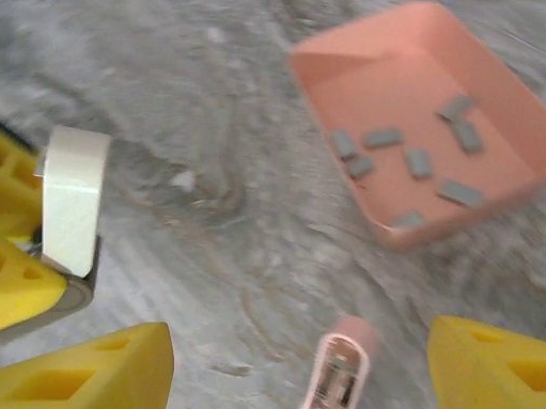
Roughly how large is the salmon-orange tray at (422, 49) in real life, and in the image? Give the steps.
True size ≈ 13.4 cm
Edges: (334, 158), (514, 73)
Size in the image = √((514 − 334)² + (158 − 73)²) = 199 px
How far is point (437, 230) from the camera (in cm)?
24.6
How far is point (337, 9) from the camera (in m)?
0.417
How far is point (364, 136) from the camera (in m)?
0.317
